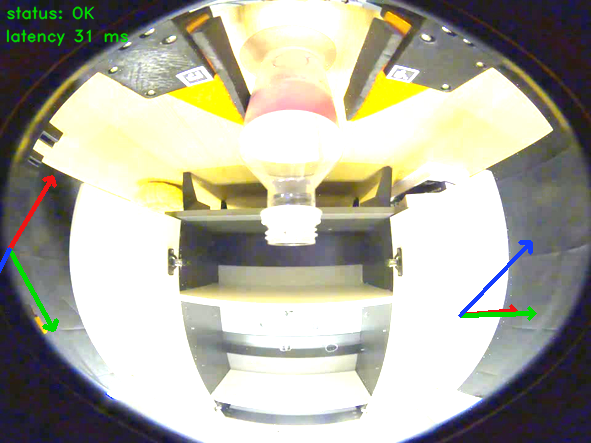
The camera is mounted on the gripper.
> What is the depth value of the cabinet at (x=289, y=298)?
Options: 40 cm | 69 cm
40 cm
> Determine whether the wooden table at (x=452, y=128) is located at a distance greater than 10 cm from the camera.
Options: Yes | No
Yes
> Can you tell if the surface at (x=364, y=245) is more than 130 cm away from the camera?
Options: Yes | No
No
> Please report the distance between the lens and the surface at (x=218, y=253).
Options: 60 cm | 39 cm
60 cm
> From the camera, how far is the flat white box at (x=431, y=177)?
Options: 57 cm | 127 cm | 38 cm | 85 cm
38 cm
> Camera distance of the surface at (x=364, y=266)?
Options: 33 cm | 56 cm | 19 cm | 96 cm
56 cm
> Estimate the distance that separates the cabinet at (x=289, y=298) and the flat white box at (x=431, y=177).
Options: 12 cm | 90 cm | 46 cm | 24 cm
46 cm
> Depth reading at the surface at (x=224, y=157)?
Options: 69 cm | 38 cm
38 cm
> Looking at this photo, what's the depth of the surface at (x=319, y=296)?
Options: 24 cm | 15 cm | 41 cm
41 cm
